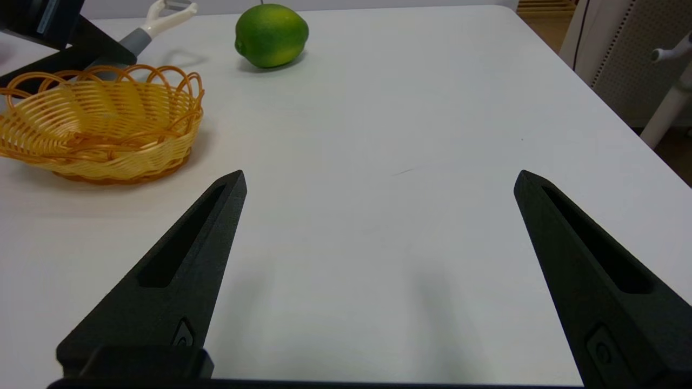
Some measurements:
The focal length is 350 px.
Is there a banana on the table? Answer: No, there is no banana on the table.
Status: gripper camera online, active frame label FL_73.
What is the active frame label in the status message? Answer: The active frame label is FL_73.
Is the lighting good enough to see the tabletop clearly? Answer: Yes, the tabletop is evenly lit and easy to see.
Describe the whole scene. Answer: A white tabletop fills most of the view, with two dark gripper fingers reaching in from the bottom corners. A yellow woven basket with an orange-brown looped rim sits at the left, and a round green fruit-like object is near the back. Part of another dark and grey device shows in the top left corner.
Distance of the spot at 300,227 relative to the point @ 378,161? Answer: 9.4 centimeters
